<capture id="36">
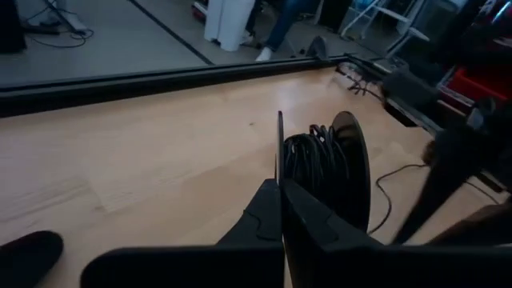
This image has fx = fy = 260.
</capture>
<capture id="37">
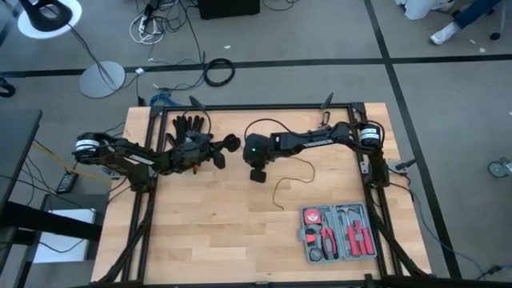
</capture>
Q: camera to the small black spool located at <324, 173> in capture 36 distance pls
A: approximately 12.7 centimeters
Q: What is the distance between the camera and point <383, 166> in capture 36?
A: approximately 34.2 centimeters
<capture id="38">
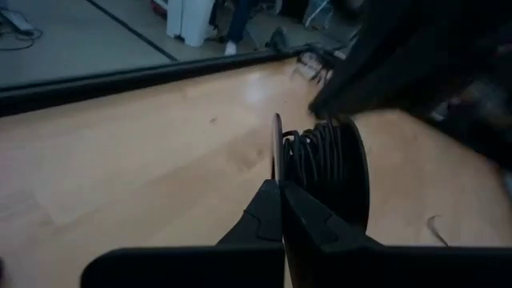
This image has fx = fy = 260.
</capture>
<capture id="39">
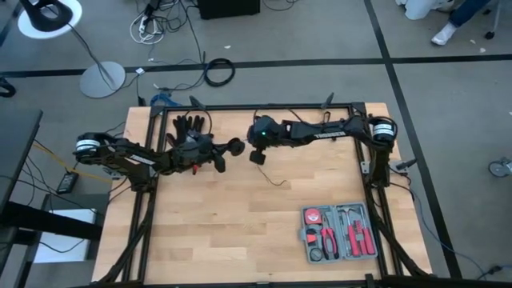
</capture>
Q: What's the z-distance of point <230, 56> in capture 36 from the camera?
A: approximately 249.6 centimeters
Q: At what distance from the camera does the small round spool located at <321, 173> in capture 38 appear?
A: approximately 12.5 centimeters
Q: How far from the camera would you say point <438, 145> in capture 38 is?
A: approximately 46.9 centimeters
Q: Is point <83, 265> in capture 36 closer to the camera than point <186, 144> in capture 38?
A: yes
